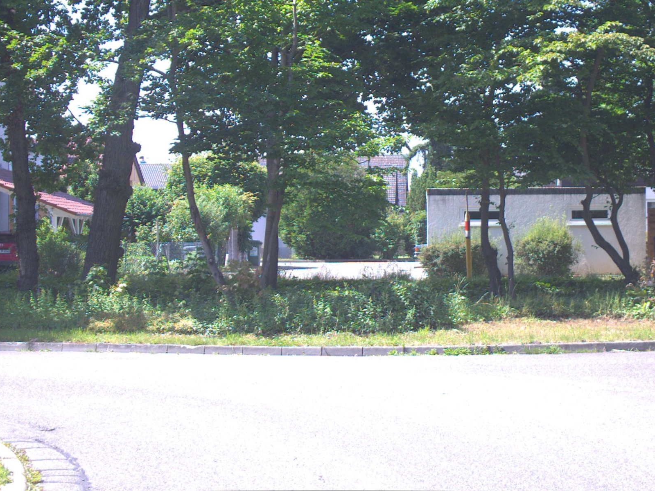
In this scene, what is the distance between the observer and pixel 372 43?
87.1ft

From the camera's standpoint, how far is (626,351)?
1747 centimetres

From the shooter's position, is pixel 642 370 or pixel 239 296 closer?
pixel 642 370

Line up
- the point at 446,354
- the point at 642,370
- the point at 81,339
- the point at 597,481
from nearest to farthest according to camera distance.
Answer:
the point at 597,481, the point at 642,370, the point at 446,354, the point at 81,339

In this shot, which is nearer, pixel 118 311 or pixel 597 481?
pixel 597 481

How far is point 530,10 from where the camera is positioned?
69.9 feet

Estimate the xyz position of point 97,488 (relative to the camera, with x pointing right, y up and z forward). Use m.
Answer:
(-1.33, -1.40, 8.12)

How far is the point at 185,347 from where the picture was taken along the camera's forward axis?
17.9 meters

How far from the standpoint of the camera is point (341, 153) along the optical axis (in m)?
20.2

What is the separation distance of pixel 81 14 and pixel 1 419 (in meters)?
19.3

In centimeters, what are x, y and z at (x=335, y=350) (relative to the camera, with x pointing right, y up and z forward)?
(10, -129, 1746)

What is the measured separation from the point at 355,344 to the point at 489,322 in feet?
8.47

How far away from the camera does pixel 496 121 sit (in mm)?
21169

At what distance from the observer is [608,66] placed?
24.1m

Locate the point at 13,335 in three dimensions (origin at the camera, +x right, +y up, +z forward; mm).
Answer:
(-4338, -1233, 19342)

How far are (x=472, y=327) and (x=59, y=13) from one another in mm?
10429

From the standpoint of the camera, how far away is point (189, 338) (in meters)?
18.4

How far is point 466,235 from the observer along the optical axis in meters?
37.4

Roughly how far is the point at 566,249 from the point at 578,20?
1270cm

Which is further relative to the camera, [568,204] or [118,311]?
[568,204]

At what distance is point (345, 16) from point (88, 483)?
1403cm

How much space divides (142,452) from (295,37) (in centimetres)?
1618

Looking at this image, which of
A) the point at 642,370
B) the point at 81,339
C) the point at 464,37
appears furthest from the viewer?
the point at 464,37
